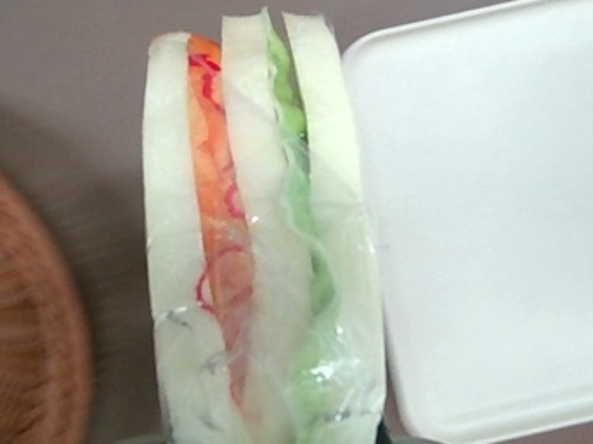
What is the depth value of the point at <153, 163> (cm)? Roughly is fine.
=> 15
What is the depth value of the point at <581, 264> (cm)? Roughly is fine.
=> 41
What is the depth value of the sandwich seen at <262, 287> (cm)? Roughly is fine.
=> 13
What is the depth value of the point at <517, 267> (cm)? Roughly is fine.
=> 41
What is the depth value of the point at <309, 347> (cm)? Roughly is fine.
=> 13
What is the depth value of the point at <136, 117> (cm)? Roughly is fine.
=> 41
Is it the case that the point at <335, 160> lies farther from the camera than the point at <349, 411>?
=> Yes
